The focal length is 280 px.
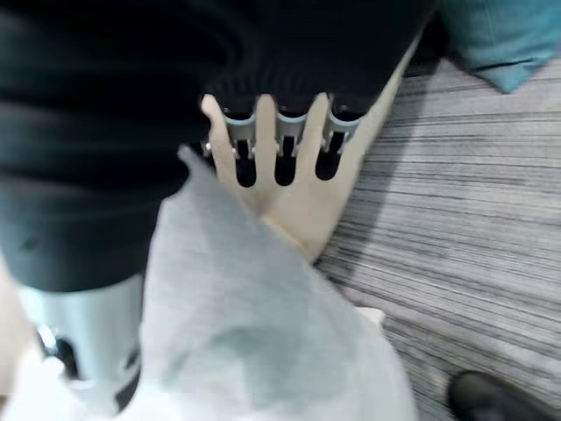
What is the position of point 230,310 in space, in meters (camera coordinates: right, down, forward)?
(-0.015, 0.036, 0.115)

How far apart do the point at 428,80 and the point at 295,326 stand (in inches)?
22.68

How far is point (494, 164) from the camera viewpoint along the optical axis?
0.393 metres

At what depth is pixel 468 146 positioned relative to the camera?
423mm

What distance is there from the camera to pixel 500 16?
1.210 feet

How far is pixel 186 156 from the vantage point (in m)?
0.120

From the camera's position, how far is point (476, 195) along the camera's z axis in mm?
388

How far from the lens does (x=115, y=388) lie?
0.068 m

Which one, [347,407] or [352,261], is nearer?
[347,407]

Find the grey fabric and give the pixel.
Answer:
(254, 334)

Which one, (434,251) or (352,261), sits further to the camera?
(352,261)

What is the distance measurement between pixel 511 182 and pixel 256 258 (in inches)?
16.48

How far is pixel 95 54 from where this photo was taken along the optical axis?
0.043 metres

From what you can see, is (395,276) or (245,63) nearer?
(245,63)

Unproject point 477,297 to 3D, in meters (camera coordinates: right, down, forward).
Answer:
(0.257, 0.091, 0.339)

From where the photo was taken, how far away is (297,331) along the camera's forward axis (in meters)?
0.130

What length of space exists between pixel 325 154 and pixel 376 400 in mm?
152

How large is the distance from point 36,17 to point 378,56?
2.80 inches
